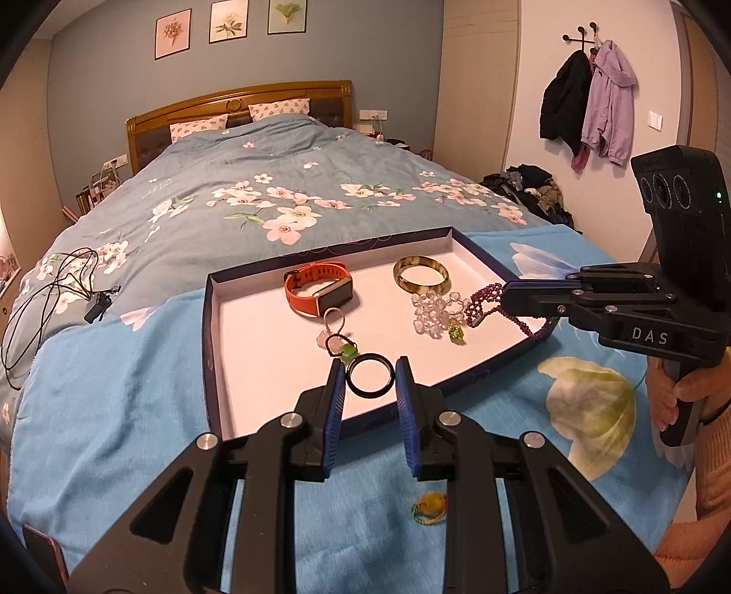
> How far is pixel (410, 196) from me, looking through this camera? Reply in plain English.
Measured from the camera, pixel (410, 196) is 77.2 cm away.
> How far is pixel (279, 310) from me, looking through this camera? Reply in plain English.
Measured from the camera, pixel (279, 310) is 26.0 cm away.
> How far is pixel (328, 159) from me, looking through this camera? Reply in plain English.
Measured from the camera, pixel (328, 159) is 109.0 cm away.
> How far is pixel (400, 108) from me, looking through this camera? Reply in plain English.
Measured from the camera, pixel (400, 108) is 209.3 cm away.
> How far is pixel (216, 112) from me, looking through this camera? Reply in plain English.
Measured from the camera, pixel (216, 112) is 149.3 cm away.
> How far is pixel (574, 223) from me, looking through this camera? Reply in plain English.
Measured from the camera, pixel (574, 223) is 134.8 cm away.
